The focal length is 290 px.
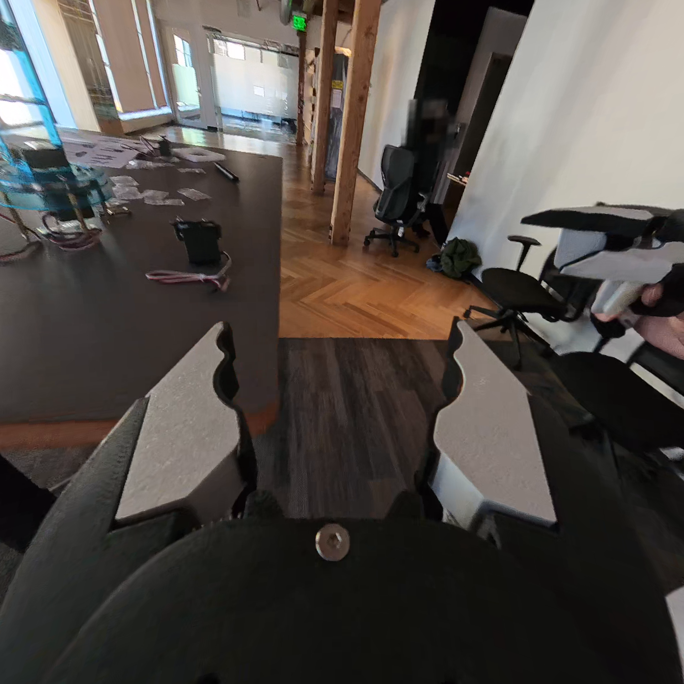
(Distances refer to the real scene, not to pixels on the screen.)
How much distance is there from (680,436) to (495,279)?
4.037 ft

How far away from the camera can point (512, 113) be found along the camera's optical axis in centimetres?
254.6

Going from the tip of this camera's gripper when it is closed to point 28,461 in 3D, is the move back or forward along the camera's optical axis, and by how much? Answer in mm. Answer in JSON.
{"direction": "forward", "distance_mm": 983}

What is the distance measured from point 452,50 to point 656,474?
5626 mm

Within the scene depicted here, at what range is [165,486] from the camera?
0.206 ft

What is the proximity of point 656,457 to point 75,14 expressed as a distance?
27.610 ft

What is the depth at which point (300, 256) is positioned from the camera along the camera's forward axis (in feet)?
9.66

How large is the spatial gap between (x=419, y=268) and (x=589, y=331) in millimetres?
1671

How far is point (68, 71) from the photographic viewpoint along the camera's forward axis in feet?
14.47

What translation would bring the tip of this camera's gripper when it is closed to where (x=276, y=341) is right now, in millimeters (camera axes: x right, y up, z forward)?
(-65, -13, 136)

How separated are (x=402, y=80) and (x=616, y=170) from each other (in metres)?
4.63

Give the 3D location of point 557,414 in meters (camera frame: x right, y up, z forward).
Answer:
(1.312, -0.439, 1.746)

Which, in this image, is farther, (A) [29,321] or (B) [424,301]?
(B) [424,301]

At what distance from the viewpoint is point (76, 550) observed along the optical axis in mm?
53

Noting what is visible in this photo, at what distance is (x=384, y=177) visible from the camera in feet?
10.22

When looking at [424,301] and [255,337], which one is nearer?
[255,337]

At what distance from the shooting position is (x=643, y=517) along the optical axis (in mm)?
1327

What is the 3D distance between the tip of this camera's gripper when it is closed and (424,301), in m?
2.58

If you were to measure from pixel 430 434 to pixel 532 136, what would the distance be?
3.23m

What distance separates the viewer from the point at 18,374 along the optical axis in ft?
0.71

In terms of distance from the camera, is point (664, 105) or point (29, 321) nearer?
point (29, 321)

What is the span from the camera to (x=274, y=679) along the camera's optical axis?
0.04 m

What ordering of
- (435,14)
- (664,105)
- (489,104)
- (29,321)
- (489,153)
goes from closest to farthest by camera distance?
(29,321), (664,105), (489,153), (435,14), (489,104)

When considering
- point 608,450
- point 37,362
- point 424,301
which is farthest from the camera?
point 424,301

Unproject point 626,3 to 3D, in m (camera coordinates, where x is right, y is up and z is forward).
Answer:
(1.693, 2.013, 1.706)

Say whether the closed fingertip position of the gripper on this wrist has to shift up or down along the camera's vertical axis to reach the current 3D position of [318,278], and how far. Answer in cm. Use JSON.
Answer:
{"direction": "up", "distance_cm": 56.6}

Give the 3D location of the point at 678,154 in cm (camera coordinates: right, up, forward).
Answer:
(173.7, 96.6, 148.2)
